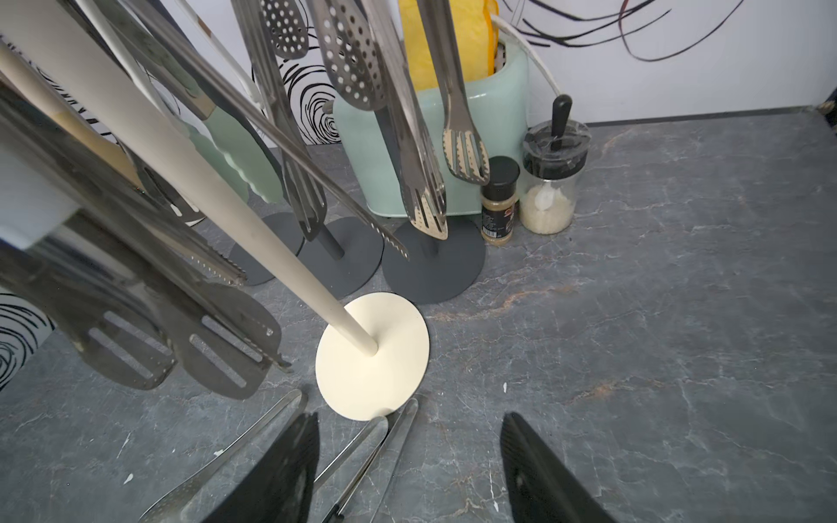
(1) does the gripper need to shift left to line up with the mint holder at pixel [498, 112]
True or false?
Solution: false
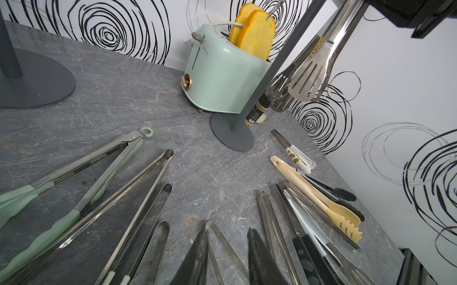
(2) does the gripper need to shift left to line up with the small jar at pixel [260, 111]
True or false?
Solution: false
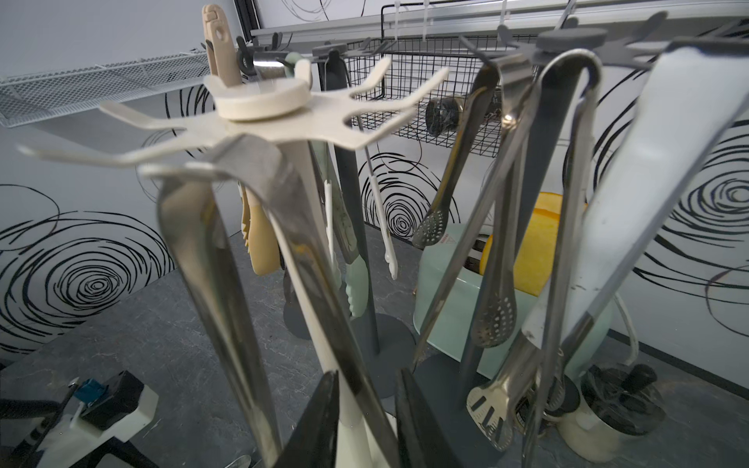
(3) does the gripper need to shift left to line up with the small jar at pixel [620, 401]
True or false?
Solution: false
